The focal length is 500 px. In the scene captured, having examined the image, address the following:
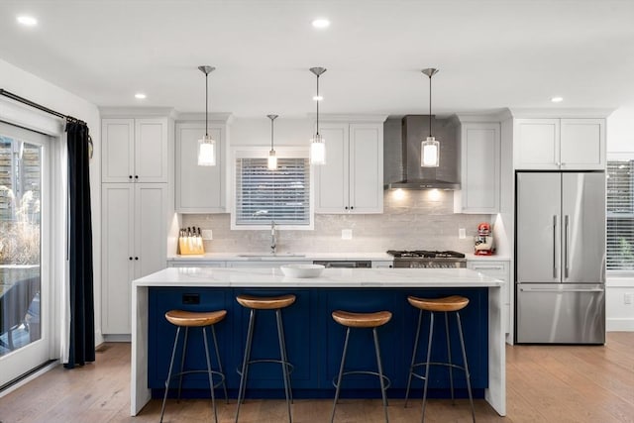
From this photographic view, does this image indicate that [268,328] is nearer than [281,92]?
Yes

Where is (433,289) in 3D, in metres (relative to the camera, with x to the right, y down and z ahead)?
(0.84, 0.56, 3.59)

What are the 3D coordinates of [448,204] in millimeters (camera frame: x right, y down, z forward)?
(1571, -83, 5984)

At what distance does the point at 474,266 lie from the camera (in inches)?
211

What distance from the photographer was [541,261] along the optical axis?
5.29 m

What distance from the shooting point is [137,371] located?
11.2ft

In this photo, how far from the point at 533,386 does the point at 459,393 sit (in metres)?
0.74

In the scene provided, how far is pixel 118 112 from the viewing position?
206 inches

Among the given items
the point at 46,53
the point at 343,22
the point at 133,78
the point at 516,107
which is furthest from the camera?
the point at 516,107

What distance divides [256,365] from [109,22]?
242cm

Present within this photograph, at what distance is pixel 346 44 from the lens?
326 centimetres

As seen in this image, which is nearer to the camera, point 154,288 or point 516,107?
point 154,288

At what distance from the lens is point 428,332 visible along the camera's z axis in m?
3.61

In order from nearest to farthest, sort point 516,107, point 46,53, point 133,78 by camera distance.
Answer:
point 46,53 < point 133,78 < point 516,107

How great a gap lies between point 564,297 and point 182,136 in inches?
176

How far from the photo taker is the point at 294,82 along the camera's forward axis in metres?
4.24

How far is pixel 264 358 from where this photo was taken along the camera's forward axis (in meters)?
3.56

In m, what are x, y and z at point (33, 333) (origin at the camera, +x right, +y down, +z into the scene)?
(-2.42, 1.04, 4.27)

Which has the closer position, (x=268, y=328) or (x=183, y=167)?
(x=268, y=328)

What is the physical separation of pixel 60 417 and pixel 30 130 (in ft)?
7.56

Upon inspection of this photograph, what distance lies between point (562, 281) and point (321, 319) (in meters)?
3.06

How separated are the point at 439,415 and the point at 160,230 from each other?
3315mm

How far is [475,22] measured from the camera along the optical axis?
2891 millimetres
